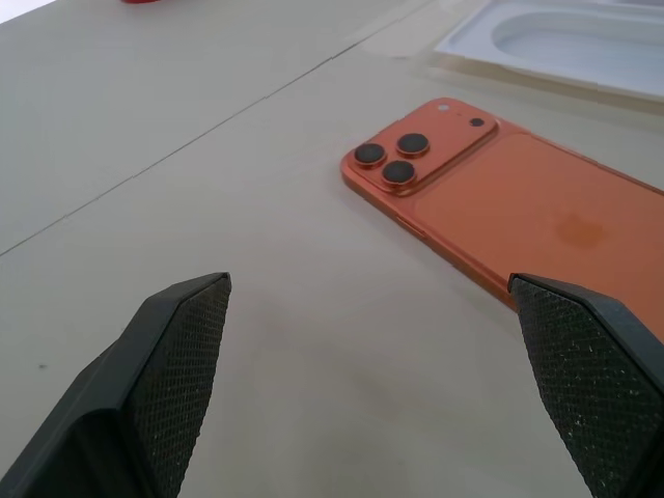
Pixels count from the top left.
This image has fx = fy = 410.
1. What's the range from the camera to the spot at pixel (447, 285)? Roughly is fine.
That's 154 millimetres.
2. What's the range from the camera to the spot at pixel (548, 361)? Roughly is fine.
That's 84 millimetres.
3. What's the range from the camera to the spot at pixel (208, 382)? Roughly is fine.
That's 86 millimetres.
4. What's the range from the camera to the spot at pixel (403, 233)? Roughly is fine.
That's 175 millimetres.
